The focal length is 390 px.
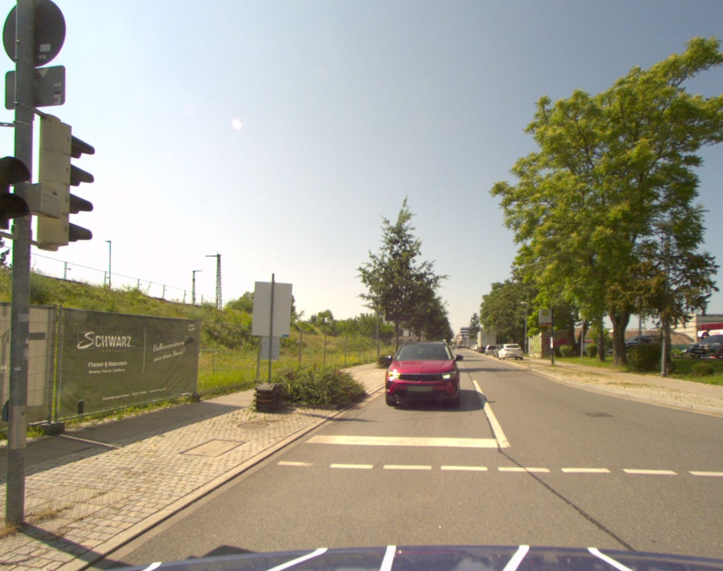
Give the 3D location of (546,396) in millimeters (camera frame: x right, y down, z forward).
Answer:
(5501, 3256, 10860)

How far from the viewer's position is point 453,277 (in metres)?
23.2

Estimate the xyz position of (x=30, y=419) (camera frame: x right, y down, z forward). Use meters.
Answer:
(-4.87, 2.01, 5.96)

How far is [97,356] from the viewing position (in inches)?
276

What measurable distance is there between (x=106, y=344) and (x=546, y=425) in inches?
327

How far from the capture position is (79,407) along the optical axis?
6.68 m

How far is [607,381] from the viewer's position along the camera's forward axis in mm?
13701

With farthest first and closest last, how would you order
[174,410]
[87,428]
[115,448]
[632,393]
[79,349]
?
1. [632,393]
2. [174,410]
3. [87,428]
4. [79,349]
5. [115,448]

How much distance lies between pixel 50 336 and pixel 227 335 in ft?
81.6

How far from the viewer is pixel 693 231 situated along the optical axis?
606 inches

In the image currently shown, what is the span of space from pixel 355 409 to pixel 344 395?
0.44 meters

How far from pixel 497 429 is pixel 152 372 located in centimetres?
699

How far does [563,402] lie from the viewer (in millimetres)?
9656

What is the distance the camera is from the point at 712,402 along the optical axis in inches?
339

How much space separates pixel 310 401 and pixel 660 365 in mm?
16174

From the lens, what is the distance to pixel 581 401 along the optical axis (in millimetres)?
9673

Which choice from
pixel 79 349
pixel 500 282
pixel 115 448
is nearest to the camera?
pixel 115 448

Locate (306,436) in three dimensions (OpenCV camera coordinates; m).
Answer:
(-0.97, 2.72, 6.81)

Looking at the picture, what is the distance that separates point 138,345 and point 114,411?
131cm

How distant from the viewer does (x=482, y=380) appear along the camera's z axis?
16.0 metres

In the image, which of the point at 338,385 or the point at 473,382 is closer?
the point at 338,385

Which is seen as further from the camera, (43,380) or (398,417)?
(398,417)

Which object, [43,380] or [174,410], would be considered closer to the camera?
[43,380]
